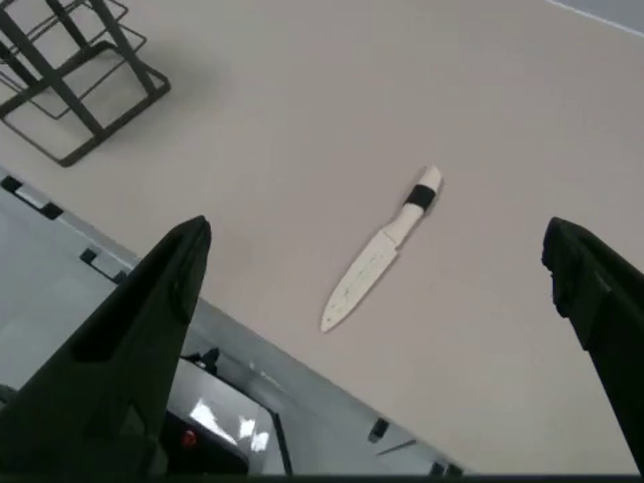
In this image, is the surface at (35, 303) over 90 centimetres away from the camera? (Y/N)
Y
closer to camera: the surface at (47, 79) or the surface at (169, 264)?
surface at (169, 264)
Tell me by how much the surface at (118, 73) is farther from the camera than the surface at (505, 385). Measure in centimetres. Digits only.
15.4
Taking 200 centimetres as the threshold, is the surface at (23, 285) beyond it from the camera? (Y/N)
N
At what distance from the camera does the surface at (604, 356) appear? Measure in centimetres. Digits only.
9.1
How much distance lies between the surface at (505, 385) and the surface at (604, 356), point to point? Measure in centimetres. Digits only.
29.9
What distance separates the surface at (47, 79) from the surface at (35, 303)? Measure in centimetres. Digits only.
98.4
